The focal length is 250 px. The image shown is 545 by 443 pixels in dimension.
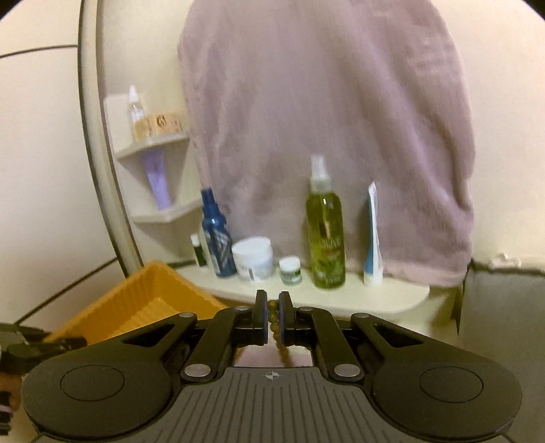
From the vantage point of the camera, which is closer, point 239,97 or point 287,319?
point 287,319

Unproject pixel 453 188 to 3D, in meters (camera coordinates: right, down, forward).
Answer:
(0.237, -0.057, 0.252)

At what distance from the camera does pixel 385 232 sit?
0.316 m

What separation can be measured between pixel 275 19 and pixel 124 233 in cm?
58.4

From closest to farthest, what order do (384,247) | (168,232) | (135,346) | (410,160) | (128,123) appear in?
(135,346) → (410,160) → (384,247) → (128,123) → (168,232)

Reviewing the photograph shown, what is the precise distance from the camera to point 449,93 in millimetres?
204

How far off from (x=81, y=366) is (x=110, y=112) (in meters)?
0.492

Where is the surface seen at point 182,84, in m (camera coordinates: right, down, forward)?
(-0.150, -0.261, 0.367)

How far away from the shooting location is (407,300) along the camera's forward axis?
28.0cm

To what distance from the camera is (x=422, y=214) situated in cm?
28.1

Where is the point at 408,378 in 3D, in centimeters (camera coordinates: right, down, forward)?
(3.5, 3.6, 4.7)

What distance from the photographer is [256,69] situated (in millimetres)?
304

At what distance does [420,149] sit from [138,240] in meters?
0.505

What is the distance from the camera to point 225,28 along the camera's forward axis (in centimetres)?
29.1

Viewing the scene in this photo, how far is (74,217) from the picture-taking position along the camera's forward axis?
49.4 cm

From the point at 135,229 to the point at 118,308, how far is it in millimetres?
170

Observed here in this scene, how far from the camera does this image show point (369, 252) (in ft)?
1.006

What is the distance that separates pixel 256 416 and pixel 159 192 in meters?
0.444

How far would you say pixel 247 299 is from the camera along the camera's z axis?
36.9cm

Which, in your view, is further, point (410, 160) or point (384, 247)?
point (384, 247)

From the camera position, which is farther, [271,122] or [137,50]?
[137,50]

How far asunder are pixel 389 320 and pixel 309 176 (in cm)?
22.0

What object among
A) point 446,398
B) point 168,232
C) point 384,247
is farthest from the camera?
point 168,232
